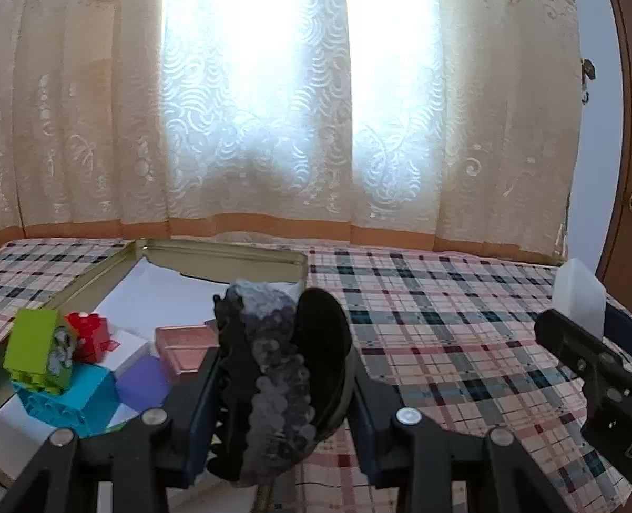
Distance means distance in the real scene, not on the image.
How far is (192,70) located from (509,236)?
0.583 metres

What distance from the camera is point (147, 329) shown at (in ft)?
0.805

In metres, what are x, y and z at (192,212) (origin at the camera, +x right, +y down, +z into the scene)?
(-0.180, -0.067, 0.447)

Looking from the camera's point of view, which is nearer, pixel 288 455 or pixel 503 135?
pixel 288 455

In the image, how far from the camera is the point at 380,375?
0.241m

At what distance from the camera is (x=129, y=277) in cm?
30.2

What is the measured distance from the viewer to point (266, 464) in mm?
78

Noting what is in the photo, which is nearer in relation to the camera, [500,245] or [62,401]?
[62,401]

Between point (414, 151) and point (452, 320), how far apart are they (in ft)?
0.803

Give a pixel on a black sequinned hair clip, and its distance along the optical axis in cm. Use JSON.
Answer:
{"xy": [275, 378], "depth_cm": 9.1}

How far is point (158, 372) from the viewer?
18.0cm

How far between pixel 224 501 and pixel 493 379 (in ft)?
0.775

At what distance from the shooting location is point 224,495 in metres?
0.126

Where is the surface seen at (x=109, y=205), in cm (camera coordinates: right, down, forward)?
(-32.5, -8.6, 43.0)

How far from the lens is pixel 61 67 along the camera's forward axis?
1.015ft

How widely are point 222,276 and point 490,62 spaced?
0.507 m

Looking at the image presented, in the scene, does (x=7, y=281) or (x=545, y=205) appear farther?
(x=545, y=205)

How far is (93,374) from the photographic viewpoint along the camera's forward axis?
0.150 metres
